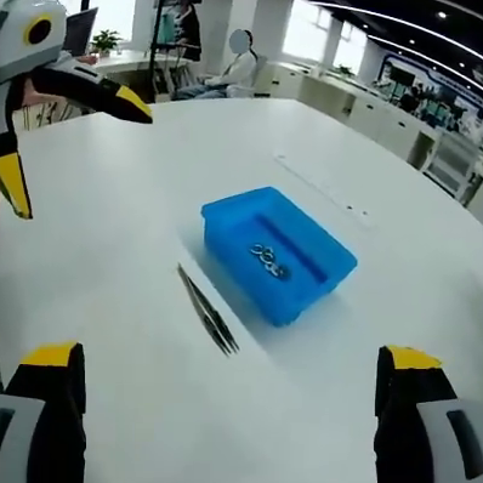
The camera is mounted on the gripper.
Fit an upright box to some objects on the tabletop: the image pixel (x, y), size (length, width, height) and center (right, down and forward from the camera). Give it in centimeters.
1. blue plastic bin: [316, 261], [17.2, 13.0, 5.1], [4.1, 0.8, 31.4] cm

